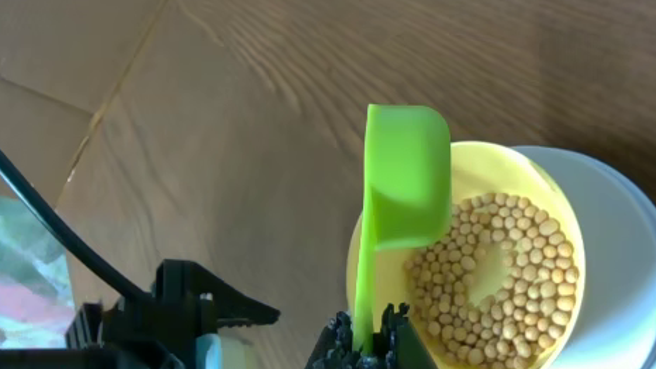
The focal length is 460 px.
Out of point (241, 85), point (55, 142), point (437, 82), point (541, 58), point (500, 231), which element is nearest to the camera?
point (500, 231)

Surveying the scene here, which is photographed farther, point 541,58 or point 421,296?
point 541,58

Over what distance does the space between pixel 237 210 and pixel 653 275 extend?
37.4cm

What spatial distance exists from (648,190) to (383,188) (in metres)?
0.194

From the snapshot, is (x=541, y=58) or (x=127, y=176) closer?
(x=541, y=58)

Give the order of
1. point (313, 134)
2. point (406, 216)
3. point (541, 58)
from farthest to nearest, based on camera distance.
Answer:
point (313, 134), point (541, 58), point (406, 216)

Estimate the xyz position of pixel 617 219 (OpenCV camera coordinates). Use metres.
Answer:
(0.133, 0.016, 0.200)

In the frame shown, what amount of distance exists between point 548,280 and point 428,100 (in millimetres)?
180

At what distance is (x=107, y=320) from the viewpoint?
0.177 m

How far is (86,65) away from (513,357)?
835 millimetres

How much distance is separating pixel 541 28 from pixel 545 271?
17.7 centimetres

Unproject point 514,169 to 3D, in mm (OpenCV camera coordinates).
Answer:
(85, -7, 204)

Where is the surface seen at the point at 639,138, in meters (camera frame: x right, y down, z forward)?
(0.170, -0.025, 0.238)

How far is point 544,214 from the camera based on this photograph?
0.710 ft

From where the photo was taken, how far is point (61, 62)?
79.1cm

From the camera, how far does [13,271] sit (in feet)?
3.083

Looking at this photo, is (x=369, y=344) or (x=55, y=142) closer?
(x=369, y=344)

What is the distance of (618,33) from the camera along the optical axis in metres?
0.264

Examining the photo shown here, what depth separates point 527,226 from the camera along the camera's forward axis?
8.70 inches

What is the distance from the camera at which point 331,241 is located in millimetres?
374

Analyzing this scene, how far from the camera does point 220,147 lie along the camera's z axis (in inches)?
21.28

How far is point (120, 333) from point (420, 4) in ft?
1.099

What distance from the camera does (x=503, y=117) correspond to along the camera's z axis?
11.83 inches
